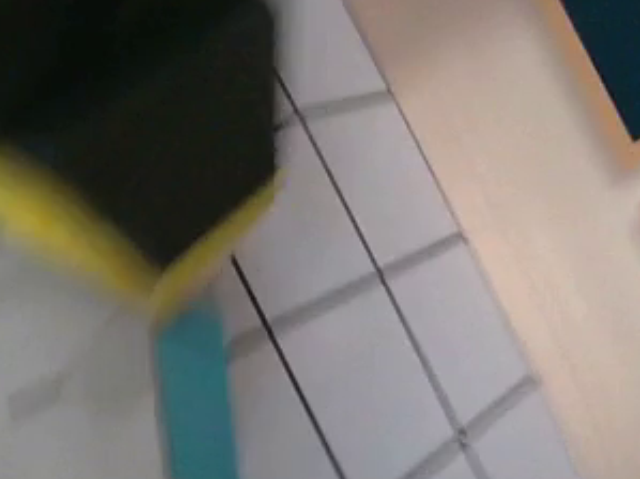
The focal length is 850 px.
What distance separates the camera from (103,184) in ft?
0.426

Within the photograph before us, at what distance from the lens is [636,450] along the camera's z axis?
1.716 feet

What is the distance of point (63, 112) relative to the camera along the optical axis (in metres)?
0.124

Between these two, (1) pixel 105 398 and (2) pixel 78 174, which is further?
(1) pixel 105 398

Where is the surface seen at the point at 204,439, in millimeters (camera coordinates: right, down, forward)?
(-25, 43, 179)

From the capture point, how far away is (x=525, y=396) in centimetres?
53.3

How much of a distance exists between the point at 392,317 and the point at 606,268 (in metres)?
0.134

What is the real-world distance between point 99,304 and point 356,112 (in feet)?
0.787

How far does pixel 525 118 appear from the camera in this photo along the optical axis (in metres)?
0.523

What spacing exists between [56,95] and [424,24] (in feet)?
1.453

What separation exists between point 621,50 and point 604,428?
0.217m

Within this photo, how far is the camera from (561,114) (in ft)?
1.676

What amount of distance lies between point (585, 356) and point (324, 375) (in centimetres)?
19.5

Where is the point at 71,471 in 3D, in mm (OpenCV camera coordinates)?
(-90, 84, 291)

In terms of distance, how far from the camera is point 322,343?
0.418 meters

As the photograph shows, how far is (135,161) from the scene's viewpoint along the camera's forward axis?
0.439ft

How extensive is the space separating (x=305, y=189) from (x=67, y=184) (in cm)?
33.3

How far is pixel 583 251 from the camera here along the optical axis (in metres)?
0.519

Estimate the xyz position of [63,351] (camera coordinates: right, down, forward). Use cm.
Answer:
(-9.7, 4.2, 30.9)
